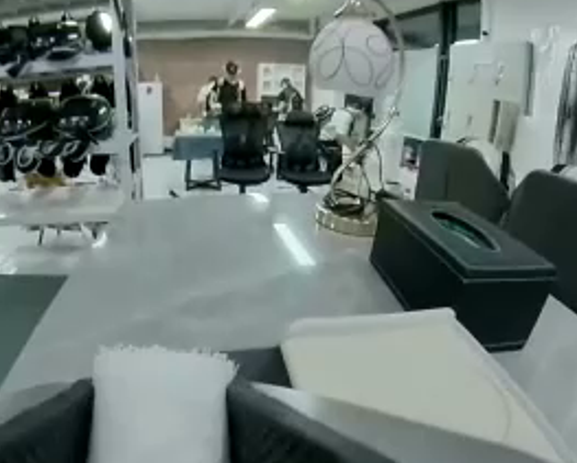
Q1. Need depth of the point at pixel (x=402, y=374) from the camera. Use mm.
A1. 206

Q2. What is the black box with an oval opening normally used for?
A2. It is normally used for holding and dispensing tissues.

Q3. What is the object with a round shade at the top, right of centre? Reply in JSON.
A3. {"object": "table lamp"}

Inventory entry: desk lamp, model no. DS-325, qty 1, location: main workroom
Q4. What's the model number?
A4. DS-325

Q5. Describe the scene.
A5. A large pale table fills the foreground, with a lamp, a dark box and a flat cream-coloured item on it, and a fluffy white item held between dark gripper fingers at the bottom. Behind it are office chairs, shelves of dark items on the left and a few people at the back of the room. The room is lit by ceiling lights.

Q6. Which has the larger depth value, the spot at (x=143, y=97) or the spot at (x=356, y=229)?
A6. spot at (x=143, y=97)

Q7. What's the depth to the spot at (x=154, y=88)? Use mm.
A7. 4626

